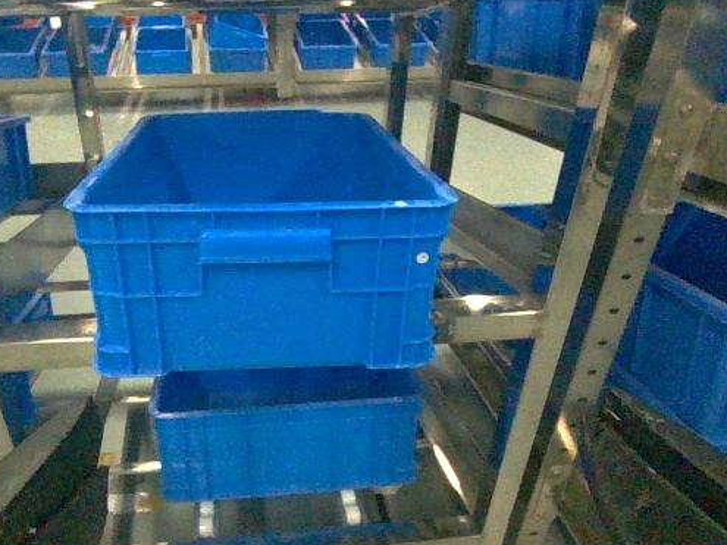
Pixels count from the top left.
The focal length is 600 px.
<question>How far does the arm still need to advance before the fingertips are even with the crate at (251, 240)? In centimeters, please. Answer in JSON.</question>
<answer>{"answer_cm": 33.8}</answer>
<question>Lateral offset, tool tip to the crate at (251, 240)? In centimeters, please. Answer in JSON. Positive means right.</question>
<answer>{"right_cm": -4.0}</answer>
